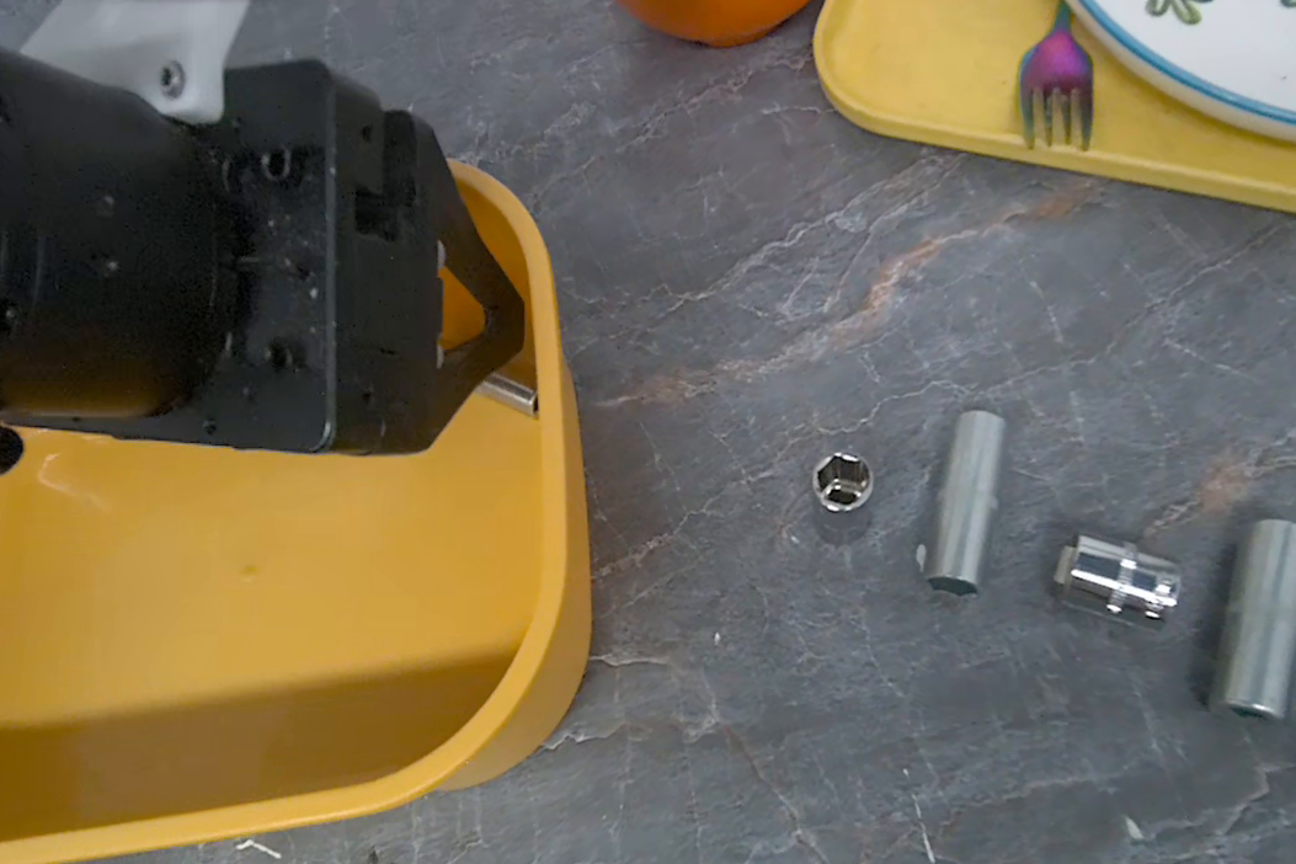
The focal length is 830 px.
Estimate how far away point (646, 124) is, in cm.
30.5
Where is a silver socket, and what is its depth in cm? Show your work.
Position in the image: (1276, 554)
Endpoints: (1246, 716), (1284, 521)
Apparent size = √((1284 − 1246)² + (716 − 521)²) = 199 px
Real size ≈ 4.8 cm
Distance from the camera = focal length × real size ÷ apparent size = 830 × 4.8 ÷ 199 = 20.0 cm
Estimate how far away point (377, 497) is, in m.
0.27
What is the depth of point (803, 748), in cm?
22.6
